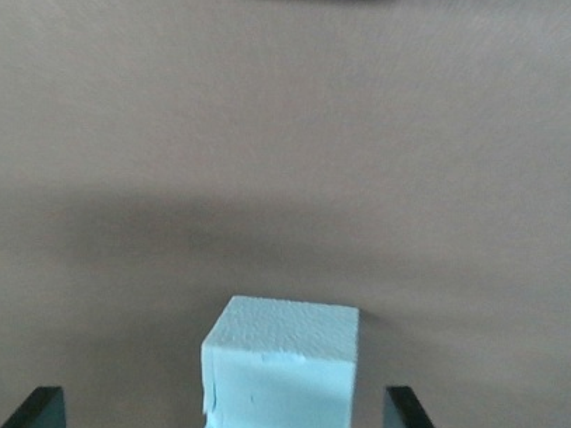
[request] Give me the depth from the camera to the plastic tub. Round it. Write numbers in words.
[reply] not in the image
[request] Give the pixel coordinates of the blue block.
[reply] (281, 416)
